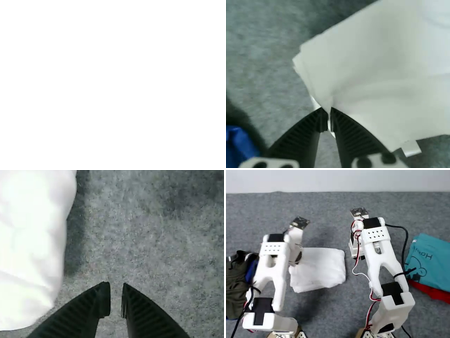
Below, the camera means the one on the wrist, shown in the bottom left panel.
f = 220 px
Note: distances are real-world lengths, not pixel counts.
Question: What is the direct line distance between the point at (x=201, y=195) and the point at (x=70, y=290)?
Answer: 13.8 cm

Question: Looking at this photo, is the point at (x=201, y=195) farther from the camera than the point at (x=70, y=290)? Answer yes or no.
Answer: no

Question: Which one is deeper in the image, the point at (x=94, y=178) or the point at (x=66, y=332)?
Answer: the point at (x=94, y=178)

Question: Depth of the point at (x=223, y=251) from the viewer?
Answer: 18.2 cm

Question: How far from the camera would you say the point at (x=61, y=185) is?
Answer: 16.0 cm

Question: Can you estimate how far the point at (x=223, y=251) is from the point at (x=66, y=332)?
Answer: 14.7 cm

